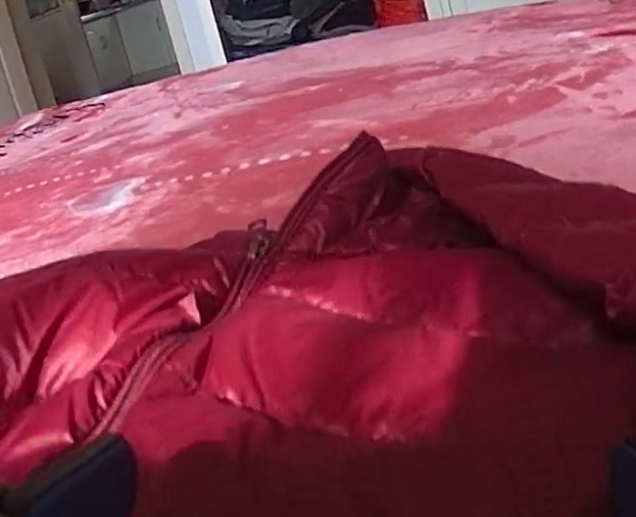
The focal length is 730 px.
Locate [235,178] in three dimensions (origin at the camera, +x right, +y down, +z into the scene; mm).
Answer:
(-64, -62, 561)

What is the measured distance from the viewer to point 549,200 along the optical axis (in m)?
0.236

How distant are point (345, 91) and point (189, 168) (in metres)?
0.226

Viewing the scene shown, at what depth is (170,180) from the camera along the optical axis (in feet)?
1.998

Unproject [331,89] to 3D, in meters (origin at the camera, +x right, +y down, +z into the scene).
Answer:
(0.014, -0.189, 0.809)

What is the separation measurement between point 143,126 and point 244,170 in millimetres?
461

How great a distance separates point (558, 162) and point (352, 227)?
0.736ft

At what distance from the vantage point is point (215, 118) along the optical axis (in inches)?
31.42

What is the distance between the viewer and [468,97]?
618 millimetres

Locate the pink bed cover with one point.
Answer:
(479, 92)

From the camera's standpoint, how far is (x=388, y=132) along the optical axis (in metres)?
0.576

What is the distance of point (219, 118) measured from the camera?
0.788 meters

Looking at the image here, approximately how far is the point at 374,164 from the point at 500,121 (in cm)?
30.2

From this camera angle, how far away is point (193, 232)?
0.470 meters

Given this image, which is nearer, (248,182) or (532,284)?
(532,284)

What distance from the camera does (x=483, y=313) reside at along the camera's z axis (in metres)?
0.207
